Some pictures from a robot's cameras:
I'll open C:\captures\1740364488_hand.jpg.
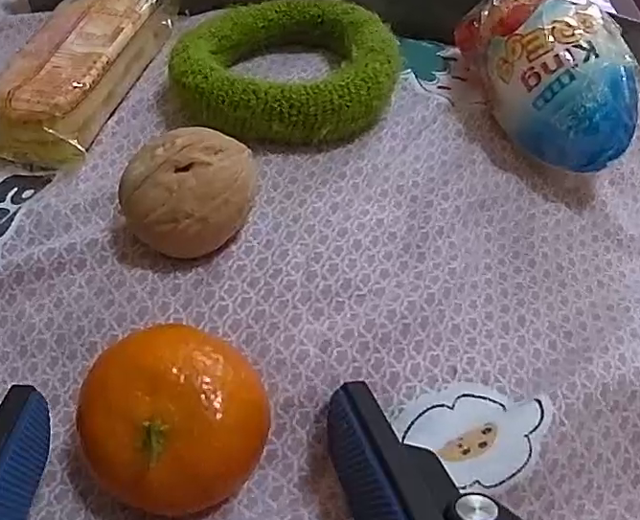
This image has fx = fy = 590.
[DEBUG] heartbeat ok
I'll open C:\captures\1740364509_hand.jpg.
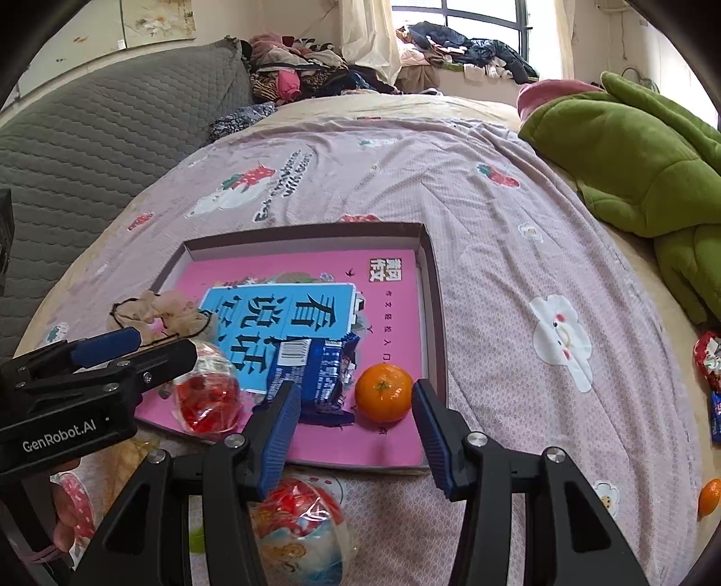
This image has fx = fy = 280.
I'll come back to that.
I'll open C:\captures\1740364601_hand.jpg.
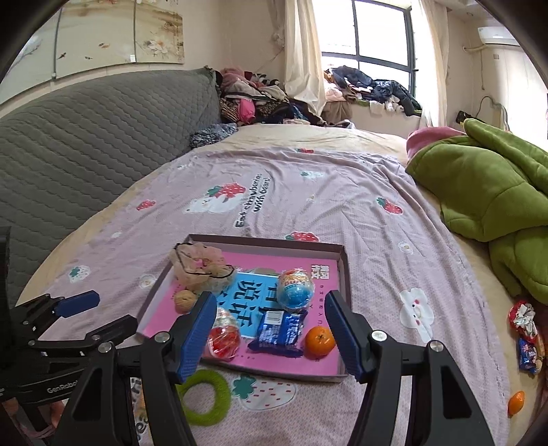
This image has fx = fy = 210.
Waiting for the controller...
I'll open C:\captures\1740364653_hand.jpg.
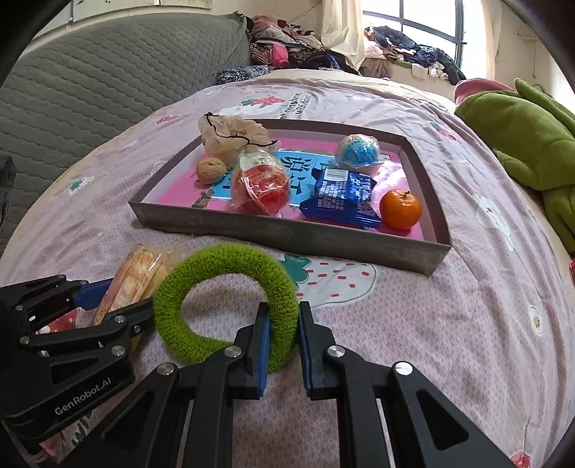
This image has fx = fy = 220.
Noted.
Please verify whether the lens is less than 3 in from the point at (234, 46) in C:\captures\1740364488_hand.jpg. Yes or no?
No.
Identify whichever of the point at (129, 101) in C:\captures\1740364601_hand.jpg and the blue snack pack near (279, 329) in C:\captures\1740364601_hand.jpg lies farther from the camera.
The point at (129, 101) in C:\captures\1740364601_hand.jpg.
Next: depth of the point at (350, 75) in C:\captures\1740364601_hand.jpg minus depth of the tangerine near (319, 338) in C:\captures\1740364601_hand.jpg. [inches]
Roughly 71.7 in.
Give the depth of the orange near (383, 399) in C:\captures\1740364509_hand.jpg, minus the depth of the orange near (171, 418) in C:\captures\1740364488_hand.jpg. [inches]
2.3 in.
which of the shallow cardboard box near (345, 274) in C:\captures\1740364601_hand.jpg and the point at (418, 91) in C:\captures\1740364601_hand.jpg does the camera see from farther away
The point at (418, 91) in C:\captures\1740364601_hand.jpg.
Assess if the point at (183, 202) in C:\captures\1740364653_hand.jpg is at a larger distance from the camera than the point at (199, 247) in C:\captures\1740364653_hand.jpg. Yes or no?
Yes.
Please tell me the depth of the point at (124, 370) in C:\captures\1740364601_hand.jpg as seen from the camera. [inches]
Roughly 2.3 in.
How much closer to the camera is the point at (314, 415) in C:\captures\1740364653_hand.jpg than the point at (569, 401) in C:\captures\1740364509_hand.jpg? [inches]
2.5 in.
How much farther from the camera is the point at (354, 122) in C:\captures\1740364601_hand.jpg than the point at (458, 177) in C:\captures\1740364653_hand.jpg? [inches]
76.0 in.
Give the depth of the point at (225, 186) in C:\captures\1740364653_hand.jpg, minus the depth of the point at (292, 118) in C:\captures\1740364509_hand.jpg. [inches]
-24.5 in.
